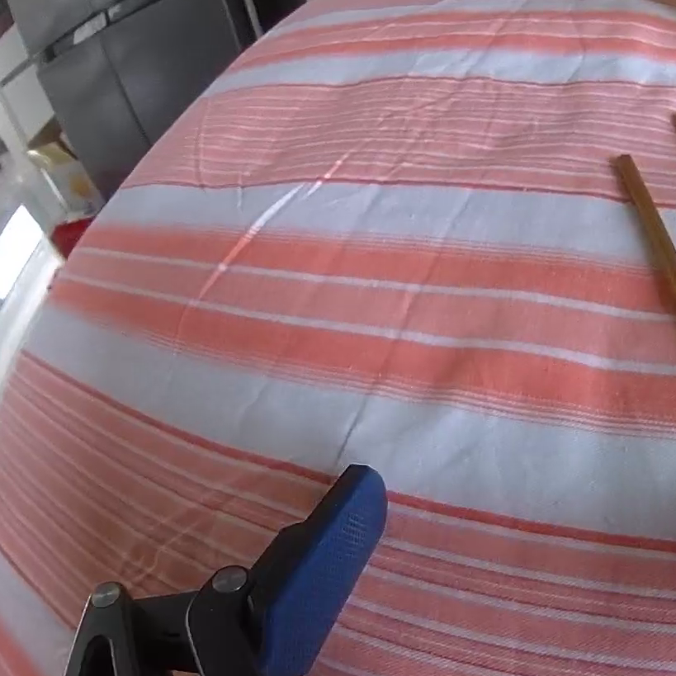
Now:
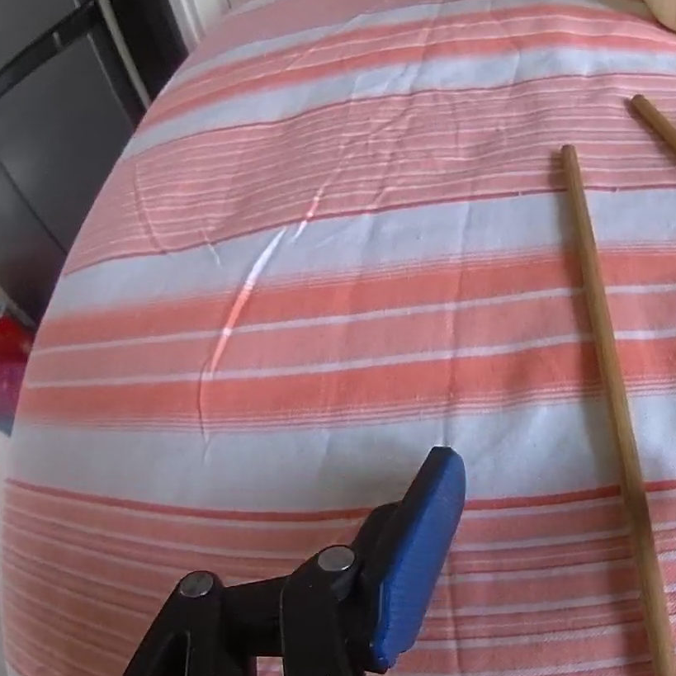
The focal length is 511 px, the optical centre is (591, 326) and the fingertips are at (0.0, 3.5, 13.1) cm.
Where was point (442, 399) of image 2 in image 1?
[371, 376]
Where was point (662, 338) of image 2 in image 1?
[615, 370]
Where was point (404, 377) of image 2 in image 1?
[346, 346]
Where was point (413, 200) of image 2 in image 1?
[421, 179]
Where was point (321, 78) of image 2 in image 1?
[389, 52]
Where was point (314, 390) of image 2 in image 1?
[269, 338]
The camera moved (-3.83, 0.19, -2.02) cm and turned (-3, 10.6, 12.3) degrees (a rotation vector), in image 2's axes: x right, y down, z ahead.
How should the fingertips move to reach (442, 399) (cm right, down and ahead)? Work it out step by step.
Match in image 1: (371, 376)
Lens distortion: large, but it mostly cancels out here
With the camera's turn undone = (371, 376) rotated by (3, -10.6, -12.3) degrees = (266, 414)
Shift in x = 266 - 442 = -176 px
Pixels from centre = 266 - 591 = -325 px
Depth = (focal length * move right - pixels from centre * move ahead) / shift = (511 * (-3.83) - (-325) * (-2.02)) / (-176) = (-1957.13 - 656.5) / (-176) = -2613.63 / (-176) = 14.9 cm
Right of the camera: about -4.5 cm
Down from the camera: about 2.2 cm
Offset = (right, down, depth) - fingertips = (-4.5, 2.2, 14.9) - (0.0, 3.5, 13.1) = (-4.5, -1.3, 1.8) cm
Would the fingertips close on that exact spot? no
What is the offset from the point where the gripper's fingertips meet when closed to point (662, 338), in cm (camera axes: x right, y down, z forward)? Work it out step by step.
Match in image 1: (615, 370)
Lens distortion: small
With the camera's turn undone = (615, 370) rotated by (3, -10.6, -12.3) degrees = (527, 348)
Shift in x = 527 - 662 = -135 px
Pixels from centre = 527 - 591 = -64 px
Depth = (focal length * move right - pixels from centre * move ahead) / shift = (511 * (-3.83) - (-64) * (-2.02)) / (-135) = (-1957.13 - 129.28) / (-135) = -2086.41 / (-135) = 15.5 cm
Right of the camera = (x - centre x) * depth / focal length = (662 - 591) * 15.5 / 511 = 2.2 cm
Down from the camera = (y - centre y) * depth / focal length = (338 - 326) * 15.5 / 511 = 0.4 cm
Offset = (right, down, depth) - fingertips = (2.2, 0.4, 15.5) - (0.0, 3.5, 13.1) = (2.2, -3.1, 2.4) cm
Would the fingertips close on that exact spot? no
